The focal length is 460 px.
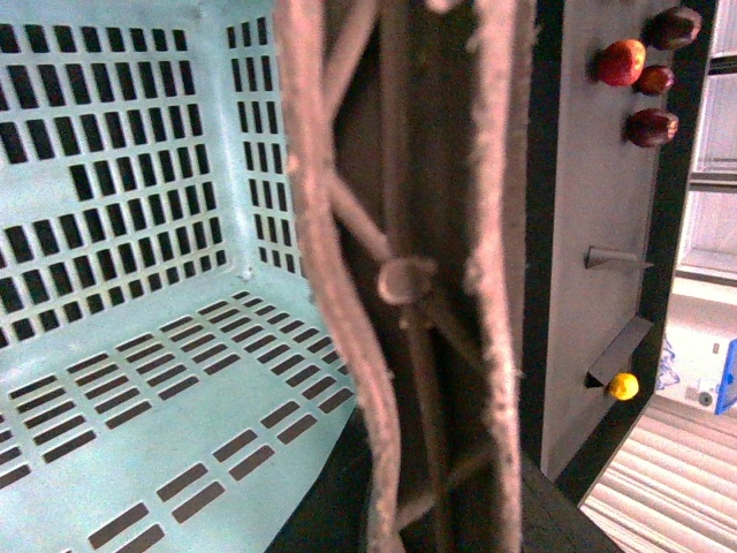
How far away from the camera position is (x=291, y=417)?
10.30 inches

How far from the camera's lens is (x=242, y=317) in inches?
13.17

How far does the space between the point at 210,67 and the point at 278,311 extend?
171 mm

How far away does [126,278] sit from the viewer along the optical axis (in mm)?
302

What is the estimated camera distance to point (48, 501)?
0.709 feet

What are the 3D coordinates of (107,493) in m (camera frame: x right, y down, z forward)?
(-0.127, 0.103, 0.222)

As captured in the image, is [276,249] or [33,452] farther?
[276,249]

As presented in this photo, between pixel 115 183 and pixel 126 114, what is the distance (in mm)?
42

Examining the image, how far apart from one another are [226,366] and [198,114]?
166mm

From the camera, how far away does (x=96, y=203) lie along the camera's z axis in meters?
0.277

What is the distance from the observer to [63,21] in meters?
0.241

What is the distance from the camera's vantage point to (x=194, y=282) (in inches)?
13.18

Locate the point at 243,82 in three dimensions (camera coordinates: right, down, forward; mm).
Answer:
(-81, -129, 296)

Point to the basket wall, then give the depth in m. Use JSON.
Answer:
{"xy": [139, 173], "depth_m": 0.289}

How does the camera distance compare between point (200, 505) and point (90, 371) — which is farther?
point (90, 371)

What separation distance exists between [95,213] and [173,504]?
0.177 m

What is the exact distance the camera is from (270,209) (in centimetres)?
32.6
